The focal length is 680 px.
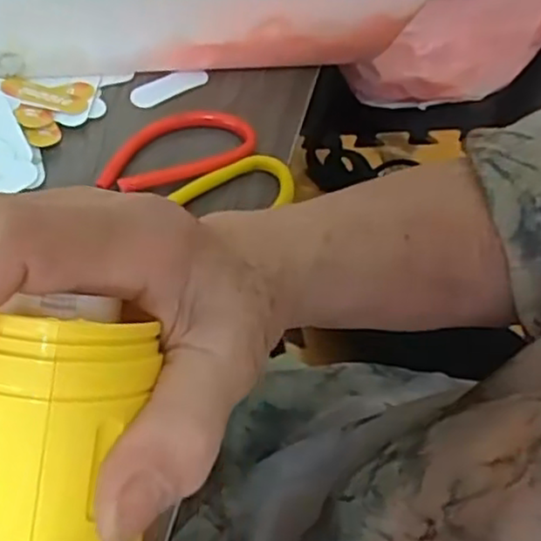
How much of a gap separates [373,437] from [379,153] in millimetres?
433

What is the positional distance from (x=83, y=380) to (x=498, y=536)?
133 mm

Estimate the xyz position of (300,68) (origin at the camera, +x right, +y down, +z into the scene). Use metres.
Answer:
(0.017, -0.127, 0.424)

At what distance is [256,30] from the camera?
14.81 inches

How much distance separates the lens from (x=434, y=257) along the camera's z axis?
0.28 m

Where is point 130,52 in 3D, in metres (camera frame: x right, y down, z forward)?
(-0.082, -0.126, 0.378)

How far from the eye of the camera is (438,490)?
26.2 centimetres

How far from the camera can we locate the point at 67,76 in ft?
1.28

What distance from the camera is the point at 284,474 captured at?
402mm

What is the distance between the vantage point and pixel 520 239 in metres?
0.30

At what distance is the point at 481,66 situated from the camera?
0.78 meters

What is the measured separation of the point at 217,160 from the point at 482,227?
0.14 m

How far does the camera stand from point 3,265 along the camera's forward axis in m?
0.13

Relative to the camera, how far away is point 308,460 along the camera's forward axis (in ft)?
1.32

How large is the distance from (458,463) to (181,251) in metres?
0.15

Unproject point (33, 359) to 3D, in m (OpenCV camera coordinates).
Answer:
(-0.049, 0.018, 0.136)
